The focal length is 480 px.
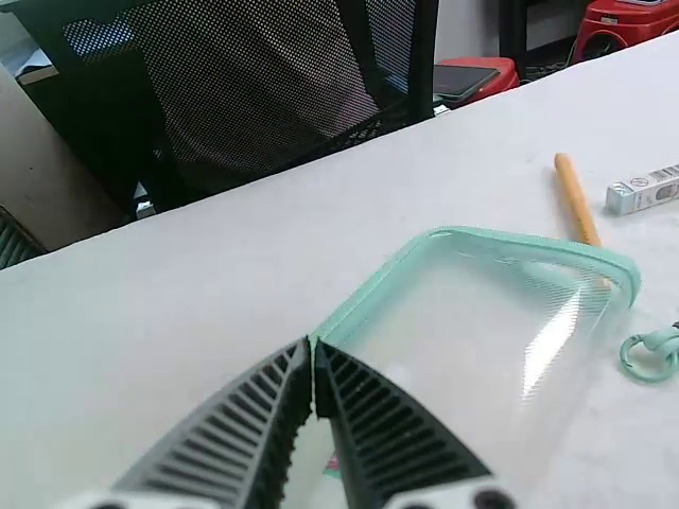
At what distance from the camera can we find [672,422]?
215 millimetres

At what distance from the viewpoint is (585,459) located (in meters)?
0.214

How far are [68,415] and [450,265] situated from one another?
26.4 centimetres

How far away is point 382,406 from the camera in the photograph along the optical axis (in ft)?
0.340

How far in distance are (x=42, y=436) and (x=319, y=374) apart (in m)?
0.262

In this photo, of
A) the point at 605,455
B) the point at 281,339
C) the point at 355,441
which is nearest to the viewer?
the point at 355,441

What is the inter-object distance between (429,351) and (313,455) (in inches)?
3.42

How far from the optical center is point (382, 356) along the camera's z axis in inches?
11.14

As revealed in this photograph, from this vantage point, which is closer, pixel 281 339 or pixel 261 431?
pixel 261 431

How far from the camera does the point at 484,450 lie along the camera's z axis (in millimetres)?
229

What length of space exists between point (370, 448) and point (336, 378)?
0.076ft

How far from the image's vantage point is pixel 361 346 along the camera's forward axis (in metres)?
0.291

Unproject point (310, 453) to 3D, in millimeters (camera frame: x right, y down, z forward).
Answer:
(-16, 101, 248)

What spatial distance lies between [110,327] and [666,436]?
0.348 meters

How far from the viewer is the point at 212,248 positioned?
400 millimetres

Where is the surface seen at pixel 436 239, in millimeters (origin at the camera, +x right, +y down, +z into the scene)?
(68, -13, 340)

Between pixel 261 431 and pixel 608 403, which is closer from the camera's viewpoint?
pixel 261 431

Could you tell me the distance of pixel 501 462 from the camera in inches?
8.74

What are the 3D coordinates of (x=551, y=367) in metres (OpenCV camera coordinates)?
(0.111, 0.058, 0.254)

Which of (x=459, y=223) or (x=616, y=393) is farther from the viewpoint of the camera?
(x=459, y=223)

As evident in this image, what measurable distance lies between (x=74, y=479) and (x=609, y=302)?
1.030ft

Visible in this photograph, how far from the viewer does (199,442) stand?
0.303 feet

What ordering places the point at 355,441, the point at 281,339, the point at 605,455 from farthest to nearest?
the point at 281,339, the point at 605,455, the point at 355,441
